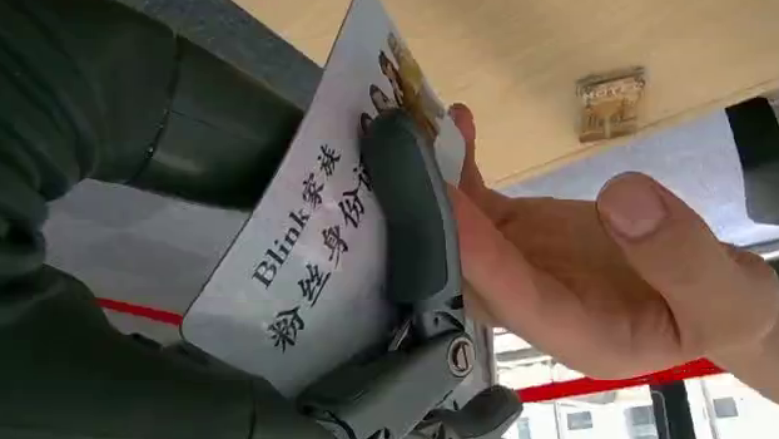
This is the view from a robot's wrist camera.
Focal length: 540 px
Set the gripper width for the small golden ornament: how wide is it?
Somewhere near 5.0 cm.
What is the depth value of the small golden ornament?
Somewhere near 46.7 cm.
